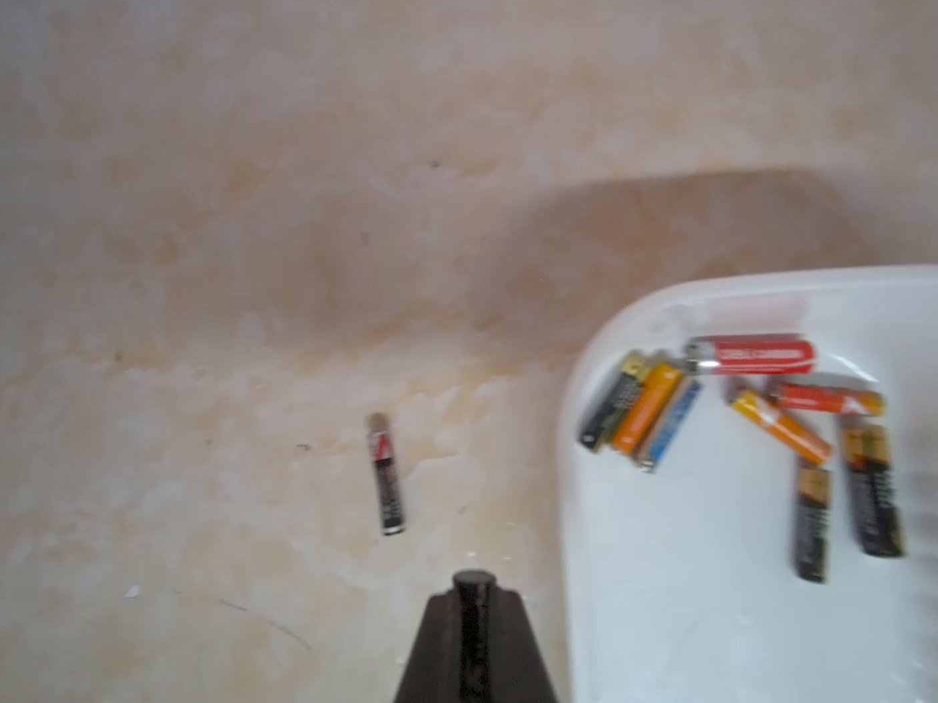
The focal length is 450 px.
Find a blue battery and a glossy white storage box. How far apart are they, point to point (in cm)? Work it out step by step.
Blue battery: at (652, 449), depth ≈ 19.3 cm
Glossy white storage box: at (932, 660), depth ≈ 18.4 cm
Gap in the image plane ≈ 13.7 cm
Depth gap = 19.3 − 18.4 = 0.9 cm
Distance = √(gap in the image plane² + depth gap²) = √(13.7² + 0.9²) = 13.7 cm
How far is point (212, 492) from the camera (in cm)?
21.1
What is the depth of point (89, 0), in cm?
23.4
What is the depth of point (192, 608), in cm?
20.7
